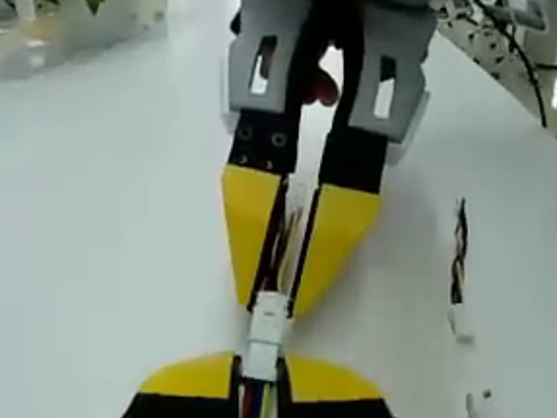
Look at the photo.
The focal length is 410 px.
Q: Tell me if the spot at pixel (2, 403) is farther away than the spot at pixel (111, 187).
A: No.
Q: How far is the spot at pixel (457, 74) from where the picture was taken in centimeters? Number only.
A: 41.9
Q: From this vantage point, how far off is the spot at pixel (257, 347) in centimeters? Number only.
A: 12.7
